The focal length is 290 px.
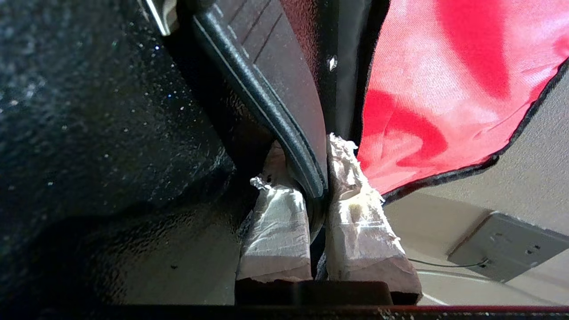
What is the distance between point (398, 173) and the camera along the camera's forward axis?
0.25 metres

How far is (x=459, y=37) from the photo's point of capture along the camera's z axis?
7.48 inches

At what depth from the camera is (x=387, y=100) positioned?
0.22 m

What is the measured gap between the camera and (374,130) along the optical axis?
0.763 ft

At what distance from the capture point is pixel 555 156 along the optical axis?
11.52 inches

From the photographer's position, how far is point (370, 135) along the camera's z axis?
0.768ft

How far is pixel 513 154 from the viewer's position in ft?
1.05

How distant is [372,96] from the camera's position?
0.721ft
